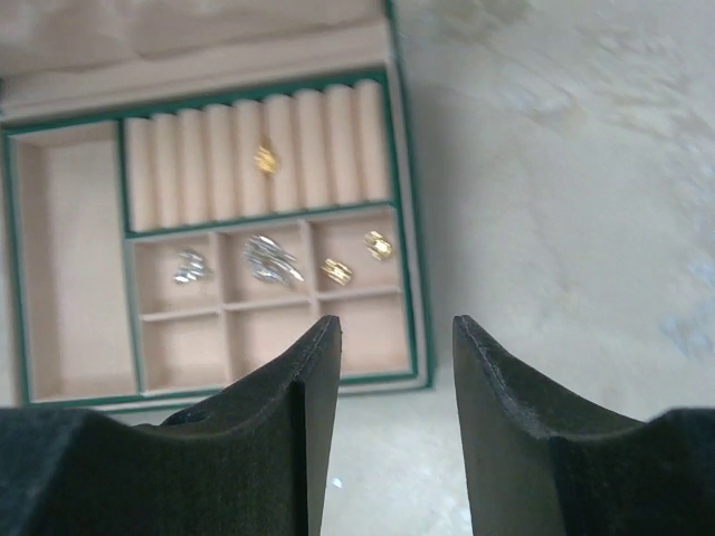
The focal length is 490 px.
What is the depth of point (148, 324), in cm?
25.8
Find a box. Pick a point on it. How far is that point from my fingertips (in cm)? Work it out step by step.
Where the fingertips would meet: pixel (395, 325), depth: about 15.0 cm
Box: pixel (206, 155), depth: about 25.7 cm
Ahead = object depth - fingertip depth = 25.7 - 15.0 = 10.7 cm
Right of the fingertips: about -10.2 cm
Down from the fingertips: about -7.9 cm
Straight-line distance = sqrt(ahead^2 + right^2 + down^2) = sqrt(10.7^2 + (-10.2)^2 + (-7.9)^2) = 16.8 cm
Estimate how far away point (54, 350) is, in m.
0.272
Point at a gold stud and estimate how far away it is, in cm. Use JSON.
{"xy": [337, 270], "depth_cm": 25.7}
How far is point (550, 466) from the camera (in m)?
0.053
